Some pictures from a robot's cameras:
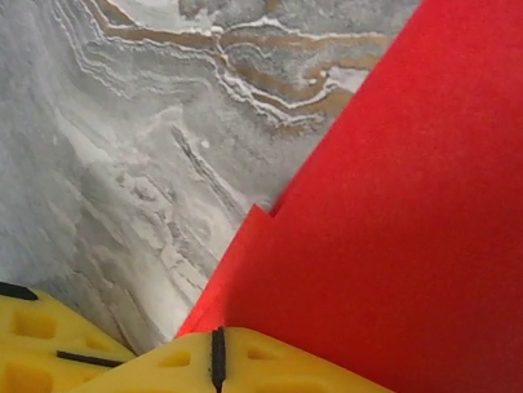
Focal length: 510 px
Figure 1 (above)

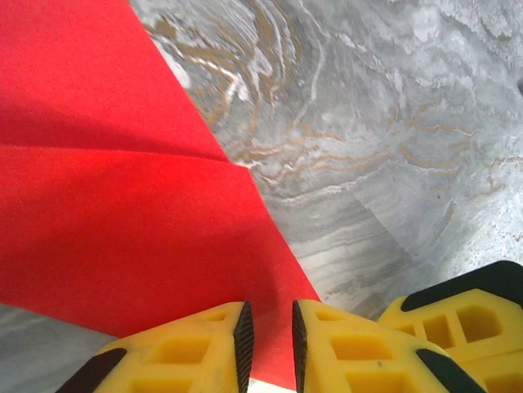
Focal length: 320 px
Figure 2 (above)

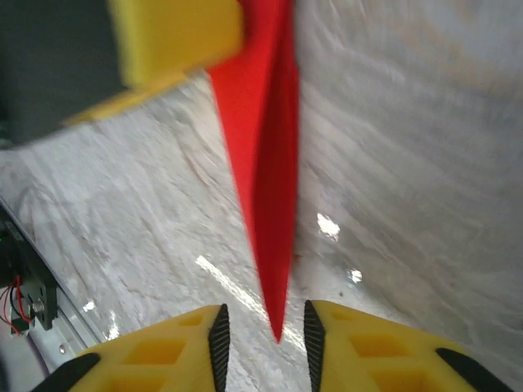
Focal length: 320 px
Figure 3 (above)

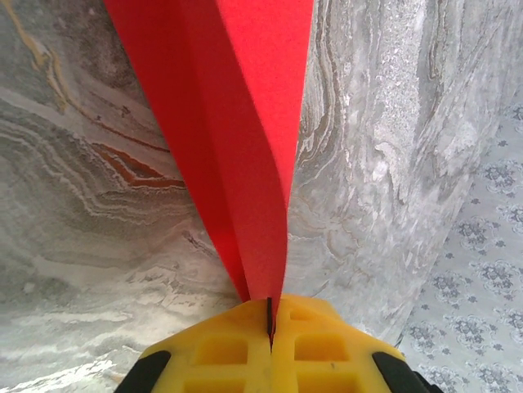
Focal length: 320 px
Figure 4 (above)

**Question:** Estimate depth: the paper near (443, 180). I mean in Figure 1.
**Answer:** approx. 6.6 cm

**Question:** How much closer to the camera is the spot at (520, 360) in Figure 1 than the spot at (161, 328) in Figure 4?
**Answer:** 5.4 cm

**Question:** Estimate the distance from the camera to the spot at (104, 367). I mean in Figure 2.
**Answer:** approx. 5.8 cm

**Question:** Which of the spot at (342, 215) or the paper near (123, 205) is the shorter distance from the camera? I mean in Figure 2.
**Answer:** the paper near (123, 205)

